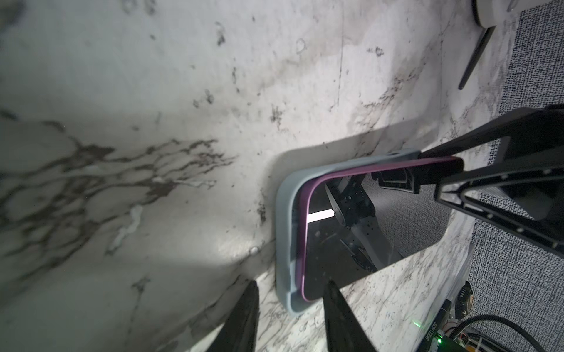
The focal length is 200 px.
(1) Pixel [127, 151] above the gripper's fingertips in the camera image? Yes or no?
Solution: Yes.
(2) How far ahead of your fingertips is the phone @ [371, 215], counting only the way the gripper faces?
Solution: That'd be 3.8 cm.
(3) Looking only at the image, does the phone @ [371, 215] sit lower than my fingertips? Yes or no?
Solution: No.
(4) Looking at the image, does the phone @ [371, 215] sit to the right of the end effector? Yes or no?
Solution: yes
